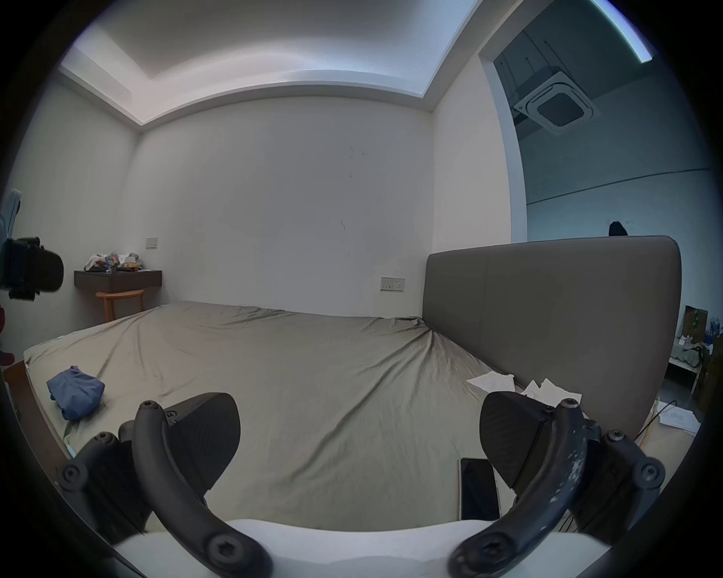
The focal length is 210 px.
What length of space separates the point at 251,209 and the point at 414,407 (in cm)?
160.4

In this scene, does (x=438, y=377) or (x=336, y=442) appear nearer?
(x=336, y=442)

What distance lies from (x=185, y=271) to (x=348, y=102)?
6.532 ft

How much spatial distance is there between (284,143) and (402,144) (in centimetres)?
95.3

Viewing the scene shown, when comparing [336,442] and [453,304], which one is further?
[453,304]

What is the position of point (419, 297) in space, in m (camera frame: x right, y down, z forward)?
(0.442, 0.057, 1.590)

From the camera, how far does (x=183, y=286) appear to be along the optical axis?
4.559ft

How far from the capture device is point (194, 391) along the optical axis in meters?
0.42

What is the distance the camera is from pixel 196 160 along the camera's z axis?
128.1 centimetres

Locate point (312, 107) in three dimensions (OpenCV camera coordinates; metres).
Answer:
(-0.419, -1.556, 1.354)

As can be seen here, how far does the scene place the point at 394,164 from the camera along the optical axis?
1474 mm

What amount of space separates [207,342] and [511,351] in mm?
1202

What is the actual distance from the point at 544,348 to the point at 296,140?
194.8cm

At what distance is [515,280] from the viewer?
639mm

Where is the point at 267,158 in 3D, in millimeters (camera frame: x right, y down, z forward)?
(-737, -1027, 1368)

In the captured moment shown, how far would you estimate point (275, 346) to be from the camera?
0.85m

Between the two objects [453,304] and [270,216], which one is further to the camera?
[270,216]

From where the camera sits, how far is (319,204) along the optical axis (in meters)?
1.45

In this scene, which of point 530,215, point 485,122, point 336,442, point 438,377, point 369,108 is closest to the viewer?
point 336,442

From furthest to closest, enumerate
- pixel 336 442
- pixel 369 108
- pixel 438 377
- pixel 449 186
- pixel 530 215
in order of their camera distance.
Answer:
pixel 530 215 → pixel 369 108 → pixel 449 186 → pixel 438 377 → pixel 336 442

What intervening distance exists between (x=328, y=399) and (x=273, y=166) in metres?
1.62

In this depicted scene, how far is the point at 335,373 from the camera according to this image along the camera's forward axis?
2.236 ft

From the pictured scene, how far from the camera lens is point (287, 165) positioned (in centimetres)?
139.4
